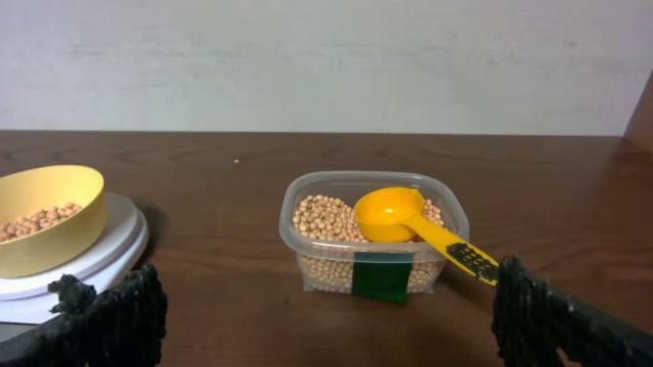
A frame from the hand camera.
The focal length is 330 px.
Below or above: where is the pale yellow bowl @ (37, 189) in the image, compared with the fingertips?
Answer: above
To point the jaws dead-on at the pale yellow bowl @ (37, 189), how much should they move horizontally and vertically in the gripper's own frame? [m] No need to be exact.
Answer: left by 0.28 meters, down by 0.07 meters
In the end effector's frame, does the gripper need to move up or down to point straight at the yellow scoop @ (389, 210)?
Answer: down
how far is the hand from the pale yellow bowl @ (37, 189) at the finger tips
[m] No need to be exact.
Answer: approx. 0.36 meters
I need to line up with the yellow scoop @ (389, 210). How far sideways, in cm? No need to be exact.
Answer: right by 6 centimeters
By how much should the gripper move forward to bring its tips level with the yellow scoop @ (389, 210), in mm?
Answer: approx. 186 millimeters
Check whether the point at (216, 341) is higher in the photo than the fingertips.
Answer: no
